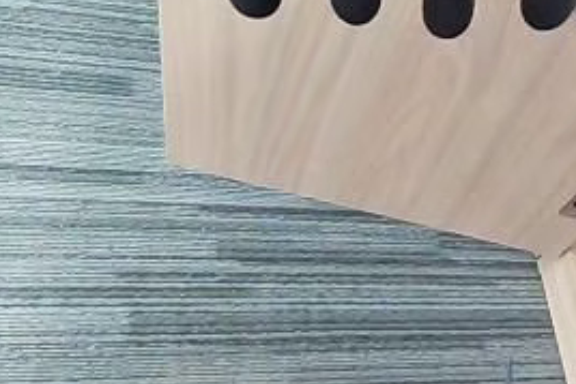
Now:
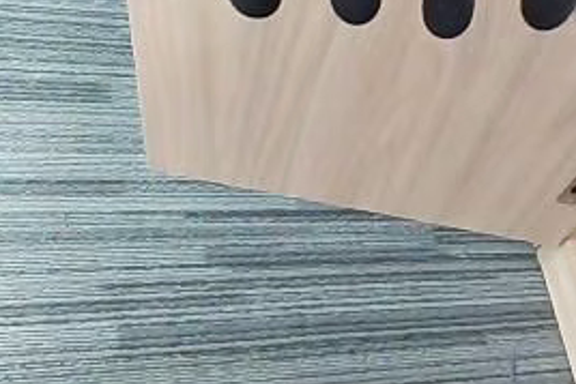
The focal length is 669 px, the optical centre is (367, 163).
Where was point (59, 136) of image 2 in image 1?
[81, 126]
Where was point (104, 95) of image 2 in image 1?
[126, 88]
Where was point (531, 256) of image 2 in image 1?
[532, 265]
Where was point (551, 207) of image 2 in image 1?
[553, 219]
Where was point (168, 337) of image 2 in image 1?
[178, 326]
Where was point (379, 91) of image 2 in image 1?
[393, 99]
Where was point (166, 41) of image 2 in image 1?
[193, 43]
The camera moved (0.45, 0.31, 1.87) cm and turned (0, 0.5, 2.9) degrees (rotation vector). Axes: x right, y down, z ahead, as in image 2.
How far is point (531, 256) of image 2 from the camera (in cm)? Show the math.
Match in image 1: (532, 265)
Lens distortion: small
With the camera's turn undone = (532, 265) rotated by (0, -0.5, -2.9) degrees = (531, 256)
Parallax in x = 531 - 531 = 0 px, too small to triangulate
Depth ≈ 67.0 cm
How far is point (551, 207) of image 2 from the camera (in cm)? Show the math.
Match in image 1: (553, 219)
Lens distortion: small
With the camera's turn undone = (553, 219) rotated by (0, -0.5, -2.9) degrees = (549, 210)
Parallax in y = 210 - 207 = 3 px, too small to triangulate
Depth ≈ 57.3 cm
